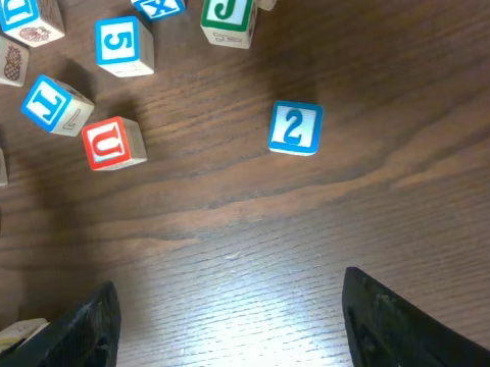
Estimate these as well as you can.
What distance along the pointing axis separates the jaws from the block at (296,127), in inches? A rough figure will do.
Roughly 5in ahead of the tips.
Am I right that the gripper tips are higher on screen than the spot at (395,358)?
Yes.
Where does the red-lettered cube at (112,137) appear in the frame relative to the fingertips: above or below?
In the frame, the red-lettered cube at (112,137) is above the fingertips.
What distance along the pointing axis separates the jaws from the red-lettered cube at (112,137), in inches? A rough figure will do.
Roughly 6in ahead of the tips.
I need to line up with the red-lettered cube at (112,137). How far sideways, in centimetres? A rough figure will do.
Around 7cm to the left.
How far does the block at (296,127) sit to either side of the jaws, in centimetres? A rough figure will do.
Looks like 5cm to the right.
